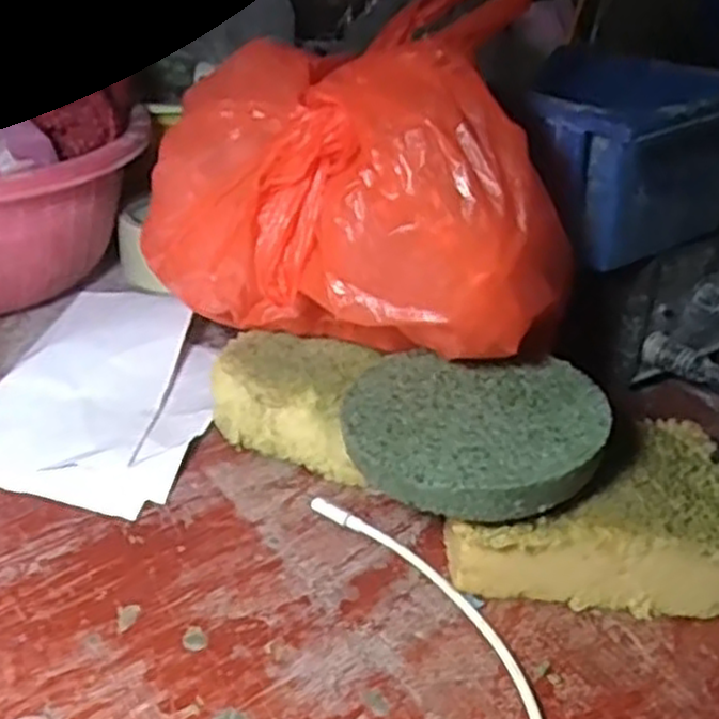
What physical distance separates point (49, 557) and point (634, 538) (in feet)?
0.778

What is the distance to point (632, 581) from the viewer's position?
33.4 cm

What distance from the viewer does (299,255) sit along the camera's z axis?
0.371 meters

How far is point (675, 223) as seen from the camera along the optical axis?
0.441 m

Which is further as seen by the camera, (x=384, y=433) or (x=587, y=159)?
(x=587, y=159)

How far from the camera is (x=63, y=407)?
1.390ft

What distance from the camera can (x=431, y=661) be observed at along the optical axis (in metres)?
0.313

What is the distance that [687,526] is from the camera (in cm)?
33.1

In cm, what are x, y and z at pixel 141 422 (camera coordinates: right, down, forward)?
(-10.9, 3.2, 41.8)

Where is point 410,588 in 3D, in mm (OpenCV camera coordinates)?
(21, 95, 345)

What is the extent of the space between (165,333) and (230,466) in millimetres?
97

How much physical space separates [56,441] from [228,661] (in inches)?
6.13

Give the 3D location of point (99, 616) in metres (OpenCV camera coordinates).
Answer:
(-0.101, 0.100, 0.319)

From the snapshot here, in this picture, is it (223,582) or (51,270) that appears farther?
(51,270)

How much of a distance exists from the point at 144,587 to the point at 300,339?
0.153 meters

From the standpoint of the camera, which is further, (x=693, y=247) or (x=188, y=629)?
(x=693, y=247)

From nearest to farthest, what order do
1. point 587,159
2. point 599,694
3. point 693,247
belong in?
point 599,694 < point 587,159 < point 693,247

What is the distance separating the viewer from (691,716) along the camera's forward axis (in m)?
0.300

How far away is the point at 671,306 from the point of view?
0.477 metres

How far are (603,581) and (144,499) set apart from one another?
7.94 inches

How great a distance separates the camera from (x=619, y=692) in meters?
0.307

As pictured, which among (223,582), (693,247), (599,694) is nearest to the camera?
(599,694)

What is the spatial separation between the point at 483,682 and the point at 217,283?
0.703ft
